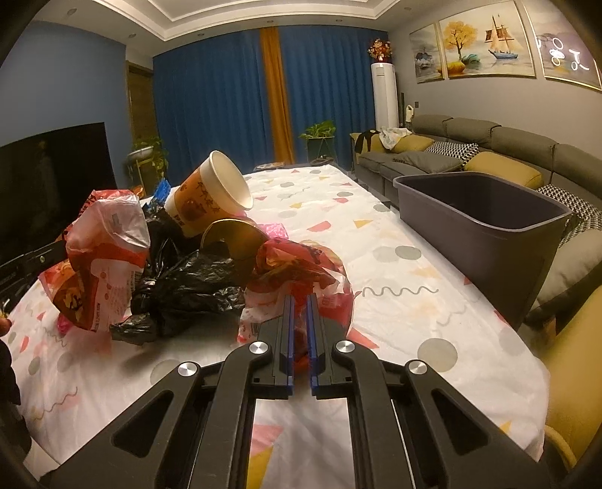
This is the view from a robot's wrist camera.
camera range to pixel (329, 390)	0.06 m.
sensor-to-pixel (424, 109) distance	2.26 m.
pixel (419, 310) distance from lens	0.17 m.
camera range to pixel (423, 278)	0.20 m.
viewer distance to pixel (266, 132)	2.92 m.
direct distance pixel (383, 77)–pixel (419, 310)	3.39 m.
